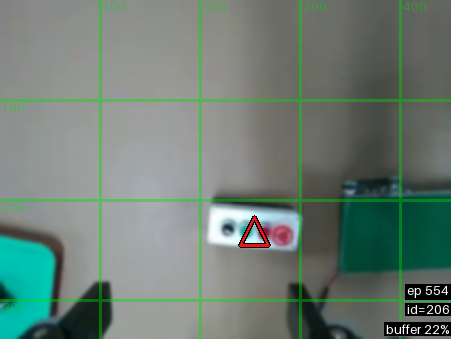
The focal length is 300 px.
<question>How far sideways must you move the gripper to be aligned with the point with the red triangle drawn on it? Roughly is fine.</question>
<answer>right: 7 centimetres</answer>
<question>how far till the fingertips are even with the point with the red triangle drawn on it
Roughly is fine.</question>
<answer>39 centimetres</answer>
